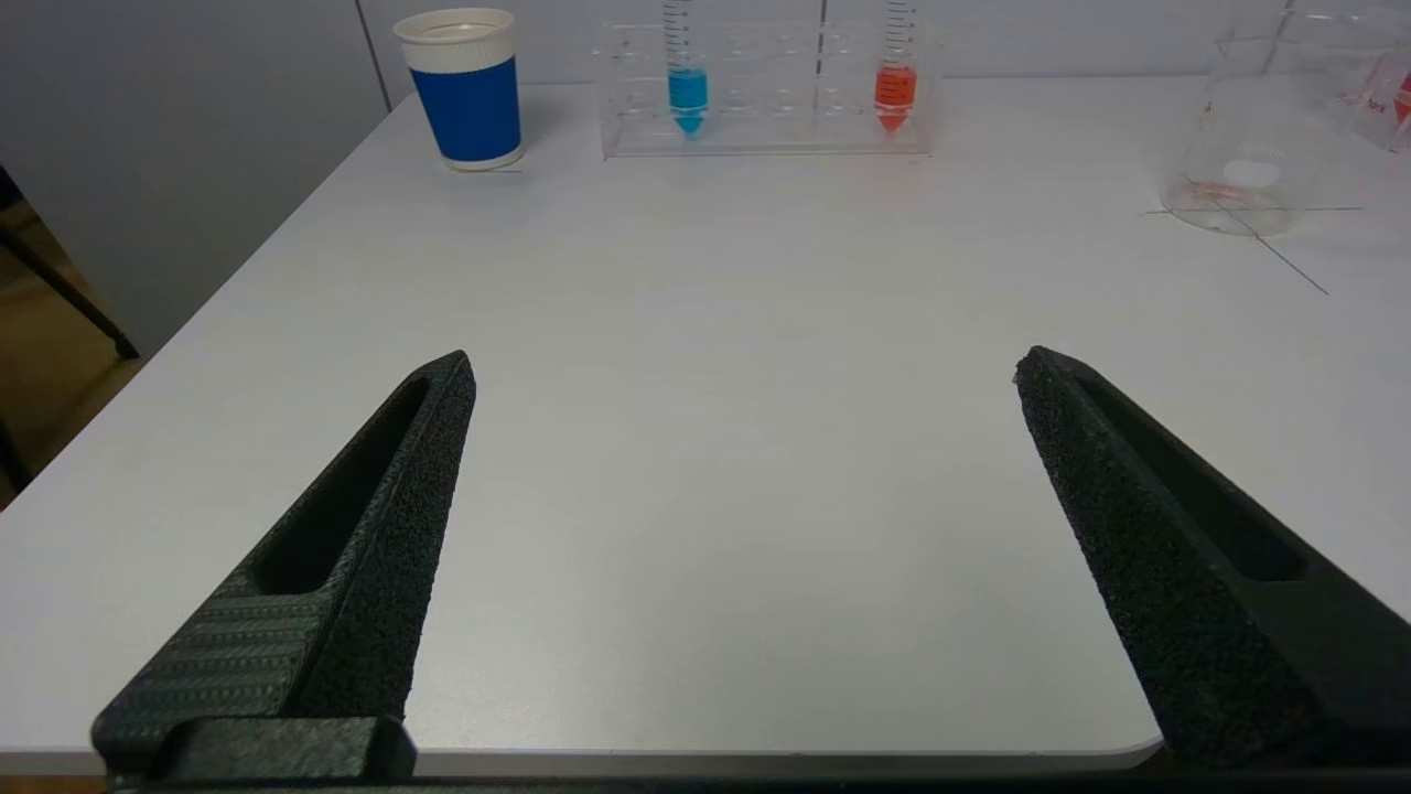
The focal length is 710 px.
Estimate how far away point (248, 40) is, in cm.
65.4
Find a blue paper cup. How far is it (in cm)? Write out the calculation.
Pixel: (458, 40)
Edges: (419, 93), (516, 86)
Apparent size = √((516 - 419)² + (93 - 86)²) = 97 px
Actual size ≈ 6.5 cm
Depth = focal length · actual size / apparent size = 710 · 6.5 / 97 = 47.6 cm
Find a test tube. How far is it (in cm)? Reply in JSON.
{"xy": [688, 84], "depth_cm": 50.1}
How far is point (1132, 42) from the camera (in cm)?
62.2
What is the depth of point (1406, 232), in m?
0.419
